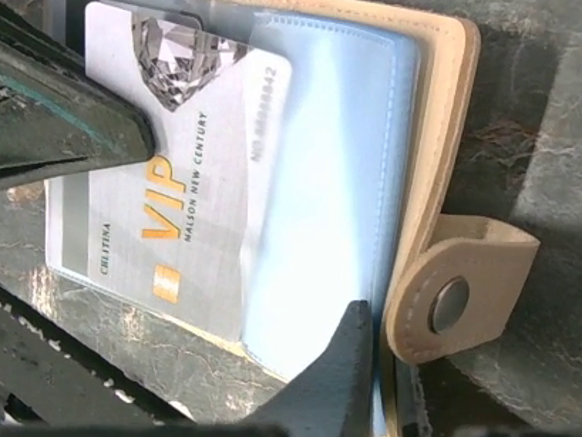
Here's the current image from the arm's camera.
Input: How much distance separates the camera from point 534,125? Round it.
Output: 5 inches.
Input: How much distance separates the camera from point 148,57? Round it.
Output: 7 inches.
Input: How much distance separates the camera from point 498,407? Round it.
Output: 3 inches.
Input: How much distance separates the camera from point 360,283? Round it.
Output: 6 inches.
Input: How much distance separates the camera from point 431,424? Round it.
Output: 3 inches.
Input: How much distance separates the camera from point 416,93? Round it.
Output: 5 inches.
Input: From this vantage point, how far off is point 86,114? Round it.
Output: 7 inches.
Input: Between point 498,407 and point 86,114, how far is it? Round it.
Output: 5 inches.
